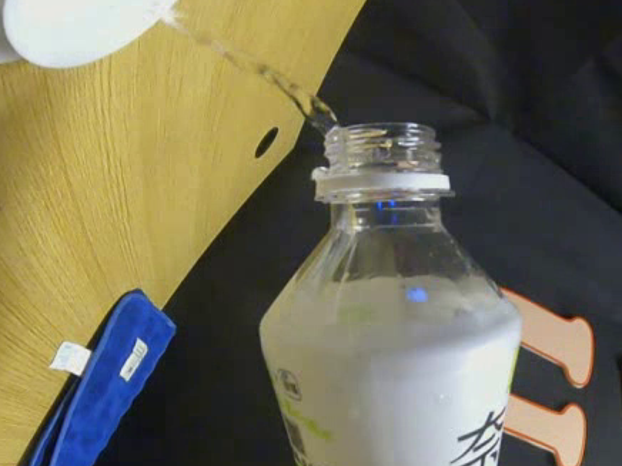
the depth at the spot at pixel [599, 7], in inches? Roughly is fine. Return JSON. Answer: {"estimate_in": 23}
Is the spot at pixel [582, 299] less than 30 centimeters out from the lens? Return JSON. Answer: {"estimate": false}
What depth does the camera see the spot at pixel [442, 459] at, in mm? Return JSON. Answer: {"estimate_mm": 73}
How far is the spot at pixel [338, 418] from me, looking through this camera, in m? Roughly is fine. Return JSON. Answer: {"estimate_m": 0.08}
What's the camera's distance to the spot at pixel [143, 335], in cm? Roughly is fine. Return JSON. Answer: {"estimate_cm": 58}
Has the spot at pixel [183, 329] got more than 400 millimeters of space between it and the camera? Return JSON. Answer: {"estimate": true}
